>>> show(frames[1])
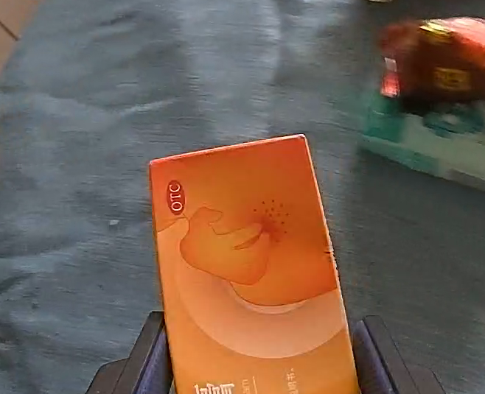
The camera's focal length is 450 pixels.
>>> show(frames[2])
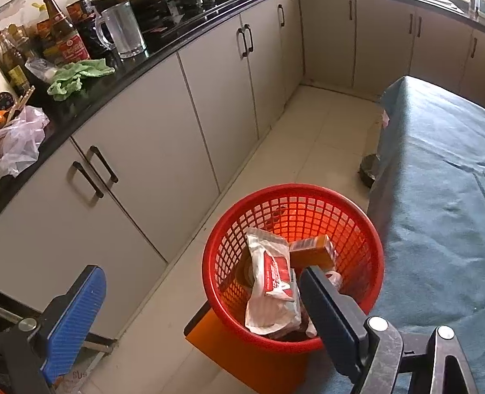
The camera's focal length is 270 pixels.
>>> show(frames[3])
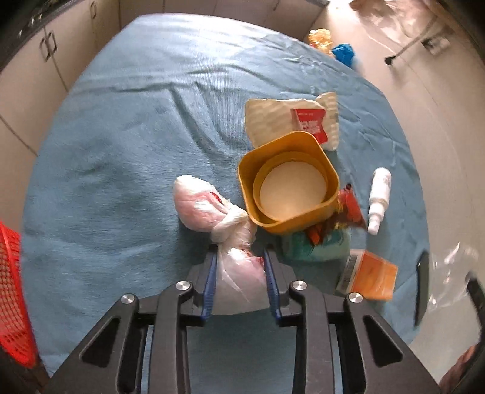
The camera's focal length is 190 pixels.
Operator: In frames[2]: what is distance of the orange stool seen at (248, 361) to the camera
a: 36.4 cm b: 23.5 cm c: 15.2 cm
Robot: a
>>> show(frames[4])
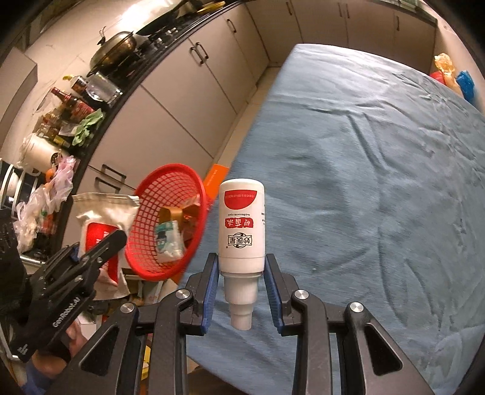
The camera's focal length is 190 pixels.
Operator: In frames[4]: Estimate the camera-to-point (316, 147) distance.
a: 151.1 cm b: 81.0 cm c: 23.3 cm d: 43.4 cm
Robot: c
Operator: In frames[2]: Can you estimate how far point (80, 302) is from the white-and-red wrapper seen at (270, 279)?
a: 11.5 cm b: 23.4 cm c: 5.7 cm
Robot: b
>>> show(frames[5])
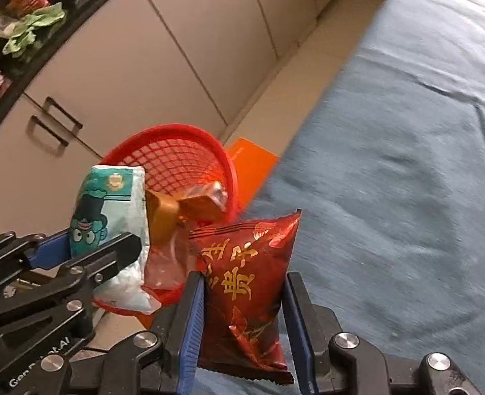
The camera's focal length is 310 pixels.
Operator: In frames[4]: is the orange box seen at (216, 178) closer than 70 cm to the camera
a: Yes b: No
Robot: a
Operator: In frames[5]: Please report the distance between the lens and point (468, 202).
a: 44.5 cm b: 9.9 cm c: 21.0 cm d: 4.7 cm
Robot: c
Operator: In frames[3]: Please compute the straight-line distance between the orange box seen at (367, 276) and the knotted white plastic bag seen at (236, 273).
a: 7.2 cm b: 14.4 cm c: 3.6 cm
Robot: b
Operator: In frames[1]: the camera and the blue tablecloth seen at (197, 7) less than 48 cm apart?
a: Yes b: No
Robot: a
